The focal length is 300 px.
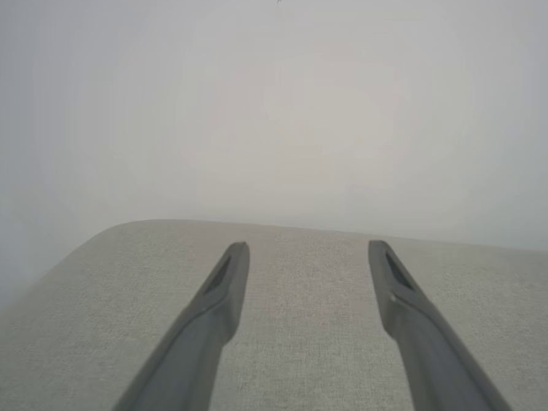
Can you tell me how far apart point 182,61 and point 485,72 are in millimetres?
564

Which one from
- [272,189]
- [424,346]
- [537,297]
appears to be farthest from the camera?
[272,189]

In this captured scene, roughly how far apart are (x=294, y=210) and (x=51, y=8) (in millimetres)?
559

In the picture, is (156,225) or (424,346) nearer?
(424,346)

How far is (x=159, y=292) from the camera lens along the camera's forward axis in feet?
1.112

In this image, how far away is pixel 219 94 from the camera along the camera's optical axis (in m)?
0.582

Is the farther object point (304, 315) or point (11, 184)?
point (11, 184)

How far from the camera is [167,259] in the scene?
0.390 metres

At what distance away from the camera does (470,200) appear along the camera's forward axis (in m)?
0.627

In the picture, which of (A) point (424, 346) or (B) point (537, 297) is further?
(B) point (537, 297)

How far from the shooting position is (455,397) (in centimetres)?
5.4

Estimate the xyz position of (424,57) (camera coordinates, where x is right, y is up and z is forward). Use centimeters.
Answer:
(27.4, 27.1, 51.2)

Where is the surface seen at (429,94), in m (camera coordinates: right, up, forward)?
(0.297, 0.214, 0.540)

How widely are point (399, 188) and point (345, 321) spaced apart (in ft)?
1.396

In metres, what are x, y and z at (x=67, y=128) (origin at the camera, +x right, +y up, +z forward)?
(-0.414, 0.155, 0.645)

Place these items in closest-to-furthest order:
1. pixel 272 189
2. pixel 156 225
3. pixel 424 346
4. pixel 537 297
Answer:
pixel 424 346 → pixel 537 297 → pixel 156 225 → pixel 272 189

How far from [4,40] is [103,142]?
0.770 ft

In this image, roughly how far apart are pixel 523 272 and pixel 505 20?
0.448 meters

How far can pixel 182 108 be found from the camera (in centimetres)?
60.1

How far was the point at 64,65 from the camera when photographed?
0.586m

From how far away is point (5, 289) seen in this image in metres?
0.828

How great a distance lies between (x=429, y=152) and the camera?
0.590 m
